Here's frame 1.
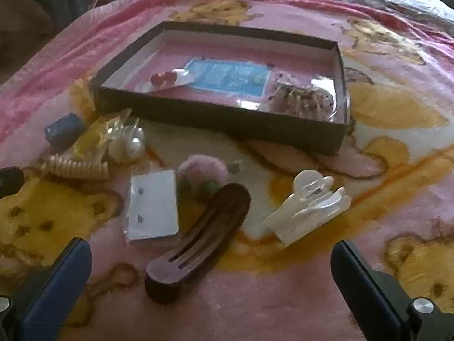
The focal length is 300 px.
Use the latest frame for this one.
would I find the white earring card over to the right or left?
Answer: Left.
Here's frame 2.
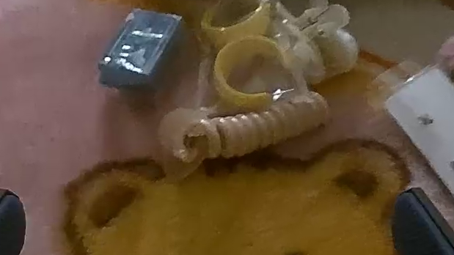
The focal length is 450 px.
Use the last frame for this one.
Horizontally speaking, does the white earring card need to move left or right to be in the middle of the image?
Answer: Left.
